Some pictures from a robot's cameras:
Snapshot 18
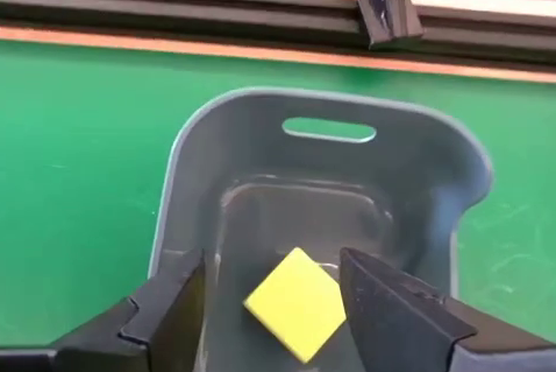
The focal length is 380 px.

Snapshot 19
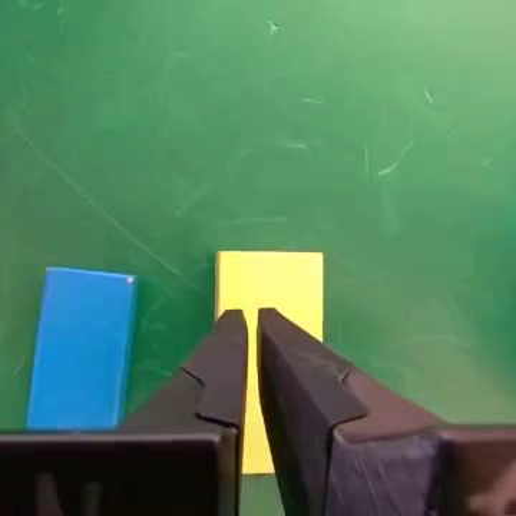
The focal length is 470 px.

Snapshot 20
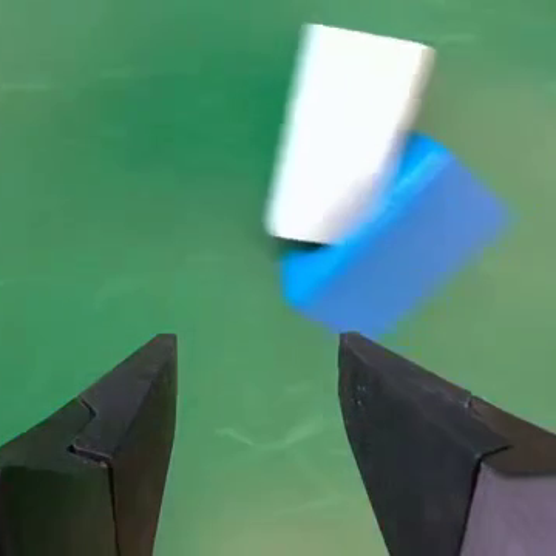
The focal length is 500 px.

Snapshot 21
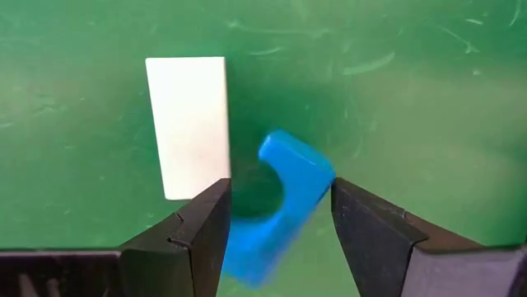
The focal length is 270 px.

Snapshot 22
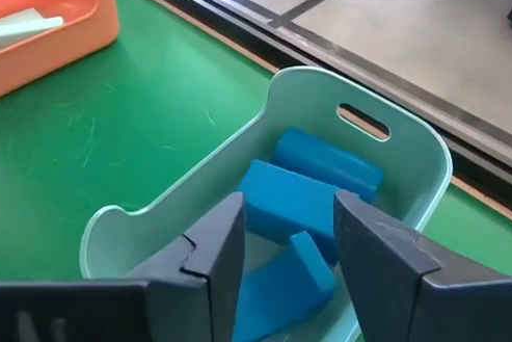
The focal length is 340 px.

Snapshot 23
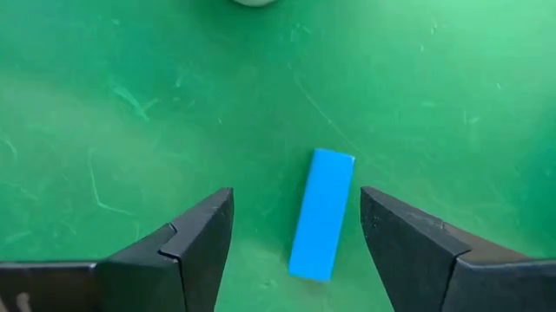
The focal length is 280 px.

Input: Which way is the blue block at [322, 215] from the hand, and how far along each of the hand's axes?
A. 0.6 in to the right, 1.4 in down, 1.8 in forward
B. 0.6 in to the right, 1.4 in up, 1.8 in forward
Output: A
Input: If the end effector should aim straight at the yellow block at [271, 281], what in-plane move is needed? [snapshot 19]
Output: 0.2 in to the right, 0.1 in up
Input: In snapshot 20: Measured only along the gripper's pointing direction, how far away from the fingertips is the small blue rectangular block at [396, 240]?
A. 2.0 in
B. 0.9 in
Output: A
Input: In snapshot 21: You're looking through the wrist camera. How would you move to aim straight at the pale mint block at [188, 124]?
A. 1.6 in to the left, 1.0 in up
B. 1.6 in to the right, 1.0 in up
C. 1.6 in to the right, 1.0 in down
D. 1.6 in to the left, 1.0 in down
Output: A
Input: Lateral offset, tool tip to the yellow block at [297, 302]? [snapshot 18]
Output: 0.4 in to the right
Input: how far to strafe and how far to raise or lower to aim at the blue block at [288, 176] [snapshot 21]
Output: 0.0 in to the right, 0.2 in up
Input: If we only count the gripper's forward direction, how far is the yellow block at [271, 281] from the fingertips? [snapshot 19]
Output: 0.9 in
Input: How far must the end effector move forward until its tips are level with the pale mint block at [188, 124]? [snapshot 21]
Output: 0.5 in
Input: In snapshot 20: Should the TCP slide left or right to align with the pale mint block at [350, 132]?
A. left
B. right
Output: B
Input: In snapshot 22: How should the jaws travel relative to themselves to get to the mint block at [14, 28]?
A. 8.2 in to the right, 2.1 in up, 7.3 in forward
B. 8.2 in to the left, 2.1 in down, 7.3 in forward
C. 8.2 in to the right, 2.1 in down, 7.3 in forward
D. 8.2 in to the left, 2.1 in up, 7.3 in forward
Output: D
